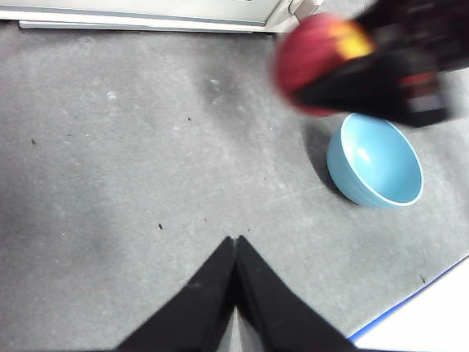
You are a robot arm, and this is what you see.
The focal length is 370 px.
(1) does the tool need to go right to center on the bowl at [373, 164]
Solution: Yes
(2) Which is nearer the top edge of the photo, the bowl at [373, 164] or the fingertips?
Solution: The bowl at [373, 164] is closer to the top edge than the fingertips.
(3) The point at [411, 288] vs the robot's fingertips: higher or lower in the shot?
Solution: The point at [411, 288] is lower in the shot.
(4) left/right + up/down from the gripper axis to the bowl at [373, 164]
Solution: Move the gripper 7.0 in to the right and 4.2 in down.
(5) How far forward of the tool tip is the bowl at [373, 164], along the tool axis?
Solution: The bowl at [373, 164]: 13.6 in.
